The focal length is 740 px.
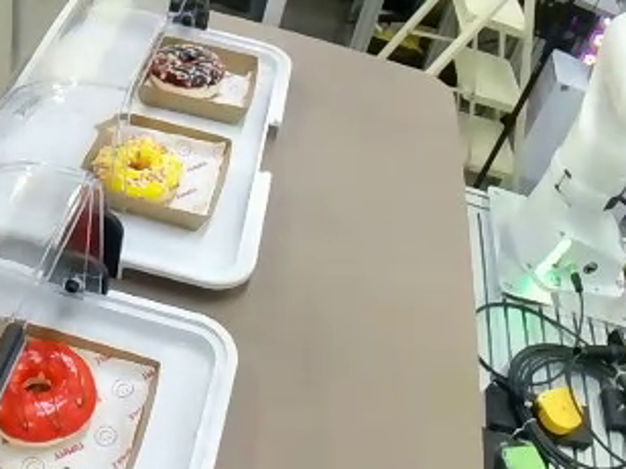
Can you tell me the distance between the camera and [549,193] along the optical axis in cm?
102.4

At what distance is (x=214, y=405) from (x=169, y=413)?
0.128 feet

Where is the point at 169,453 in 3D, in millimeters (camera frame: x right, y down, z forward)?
(-112, 175, 560)

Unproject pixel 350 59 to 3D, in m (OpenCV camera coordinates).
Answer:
(0.059, -0.261, 1.082)

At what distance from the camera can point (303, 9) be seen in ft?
10.28

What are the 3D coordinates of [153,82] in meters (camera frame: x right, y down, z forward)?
(-0.190, -0.185, 0.863)

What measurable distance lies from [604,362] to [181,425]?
0.66m

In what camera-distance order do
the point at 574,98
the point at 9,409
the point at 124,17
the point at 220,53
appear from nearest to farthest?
the point at 9,409, the point at 124,17, the point at 220,53, the point at 574,98

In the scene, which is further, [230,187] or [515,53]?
[515,53]

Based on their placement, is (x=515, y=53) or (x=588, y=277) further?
(x=515, y=53)

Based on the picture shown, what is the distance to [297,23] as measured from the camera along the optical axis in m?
3.02

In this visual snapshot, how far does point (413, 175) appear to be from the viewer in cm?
92.4

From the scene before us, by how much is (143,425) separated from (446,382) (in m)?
0.30

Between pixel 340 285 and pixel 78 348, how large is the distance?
0.28m

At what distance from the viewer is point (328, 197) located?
845 millimetres

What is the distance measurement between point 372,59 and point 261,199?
431 mm

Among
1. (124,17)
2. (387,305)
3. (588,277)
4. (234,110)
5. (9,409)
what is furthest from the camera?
(588,277)

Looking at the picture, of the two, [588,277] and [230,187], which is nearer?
[230,187]

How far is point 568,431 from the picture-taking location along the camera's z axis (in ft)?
2.81

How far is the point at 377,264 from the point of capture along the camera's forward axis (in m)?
0.79

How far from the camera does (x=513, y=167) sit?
2.41 m

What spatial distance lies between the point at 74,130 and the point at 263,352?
10.29 inches

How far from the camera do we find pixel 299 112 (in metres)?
0.95
